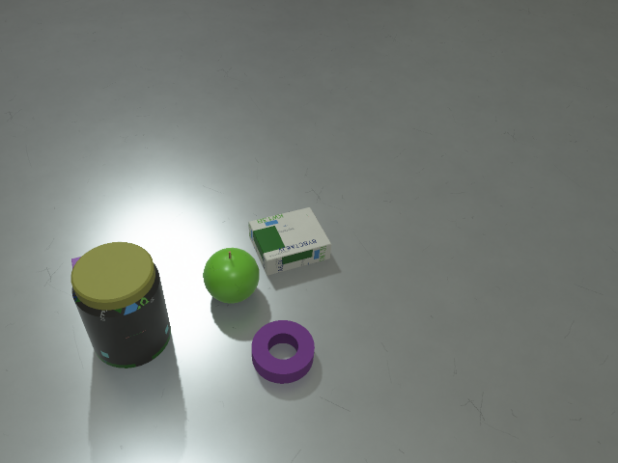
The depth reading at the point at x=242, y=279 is 61.3 centimetres.
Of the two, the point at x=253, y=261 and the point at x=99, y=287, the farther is the point at x=253, y=261.
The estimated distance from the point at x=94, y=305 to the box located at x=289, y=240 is 25.1 centimetres.
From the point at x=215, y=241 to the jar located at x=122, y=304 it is 21.8 centimetres.
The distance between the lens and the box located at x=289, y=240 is 68.4 centimetres.
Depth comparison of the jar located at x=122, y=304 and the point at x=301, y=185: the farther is the point at x=301, y=185.
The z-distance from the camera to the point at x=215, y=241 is 71.5 centimetres.
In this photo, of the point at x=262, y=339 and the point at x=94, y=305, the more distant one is the point at x=262, y=339.
